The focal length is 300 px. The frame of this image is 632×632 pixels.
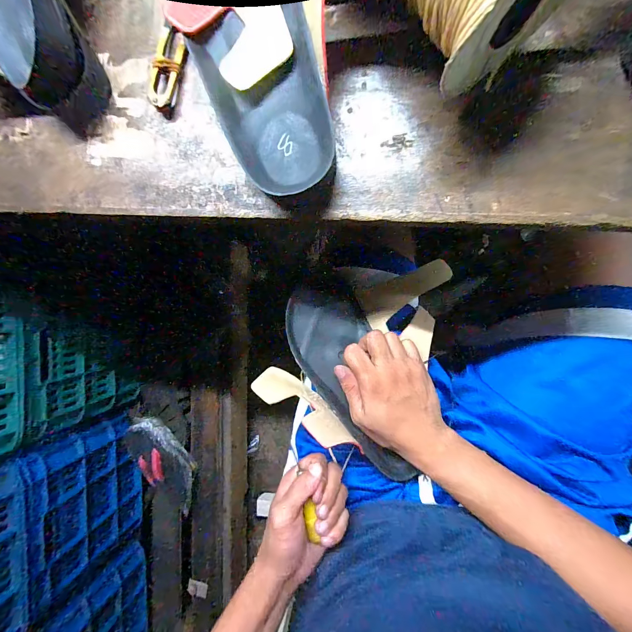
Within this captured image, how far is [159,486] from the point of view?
0.800m

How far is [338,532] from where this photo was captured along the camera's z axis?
315mm

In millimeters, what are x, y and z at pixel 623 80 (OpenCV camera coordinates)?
(213, -163, 209)

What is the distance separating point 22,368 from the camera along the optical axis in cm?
55.8

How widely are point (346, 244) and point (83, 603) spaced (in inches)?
37.22

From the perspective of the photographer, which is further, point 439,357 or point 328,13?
point 439,357

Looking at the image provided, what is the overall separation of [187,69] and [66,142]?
13.3 centimetres

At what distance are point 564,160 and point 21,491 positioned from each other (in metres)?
0.915

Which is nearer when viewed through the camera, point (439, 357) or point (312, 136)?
point (312, 136)

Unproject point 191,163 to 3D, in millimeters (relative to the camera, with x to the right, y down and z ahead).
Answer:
(-108, -133, 262)

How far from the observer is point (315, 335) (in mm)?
368

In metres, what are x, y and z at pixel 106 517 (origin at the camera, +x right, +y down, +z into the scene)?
(-0.506, 0.488, 0.729)

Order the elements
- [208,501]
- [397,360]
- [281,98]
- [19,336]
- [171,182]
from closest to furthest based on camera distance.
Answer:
[281,98]
[171,182]
[397,360]
[19,336]
[208,501]

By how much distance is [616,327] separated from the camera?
341mm

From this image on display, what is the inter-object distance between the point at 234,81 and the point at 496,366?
0.425 metres

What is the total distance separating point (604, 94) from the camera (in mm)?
212

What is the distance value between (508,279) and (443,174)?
0.228 meters

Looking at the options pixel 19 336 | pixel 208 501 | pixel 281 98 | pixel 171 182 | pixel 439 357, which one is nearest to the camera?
pixel 281 98

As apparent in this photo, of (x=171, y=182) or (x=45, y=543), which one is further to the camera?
(x=45, y=543)

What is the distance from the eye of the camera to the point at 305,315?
1.211 ft

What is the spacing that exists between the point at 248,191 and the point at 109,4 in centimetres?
21.4

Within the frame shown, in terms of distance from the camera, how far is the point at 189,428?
0.817m

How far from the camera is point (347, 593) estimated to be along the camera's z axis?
31.2cm
